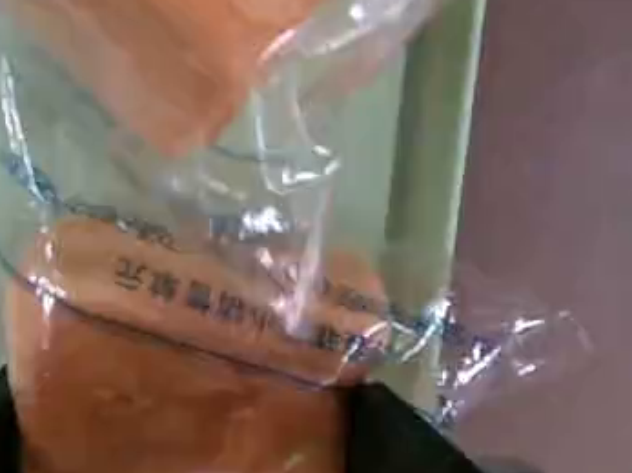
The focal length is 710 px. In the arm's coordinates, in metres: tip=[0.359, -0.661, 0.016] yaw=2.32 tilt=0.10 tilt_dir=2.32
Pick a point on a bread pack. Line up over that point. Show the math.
Bread pack: pixel (186, 439)
Spot straight below the gripper: (204, 384)
Offset right in the image: about -0.004 m
Offset up in the image: about 0.008 m, ignoring height (the point only appears below the landing spot because of the viewpoint)
Image right, in the arm's axes = (cos(yaw), sin(yaw)) = (cos(2.32), sin(2.32)) = (-0.681, 0.732)
Image up, in the arm's axes = (-sin(yaw), cos(yaw)) = (-0.732, -0.681)
Move = offset right * image right + offset up * image up = -0.004 * (-0.681, 0.732) + 0.008 * (-0.732, -0.681) = (-0.003, -0.008) m
New position = tip + move = (0.359, -0.661) + (-0.003, -0.008) = (0.356, -0.669) m
Length of the move = sqrt((-0.003)^2 + (-0.008)^2) = 0.009 m
Lined up before moving (within 0.02 m)? 0.009 < 0.02, so yes
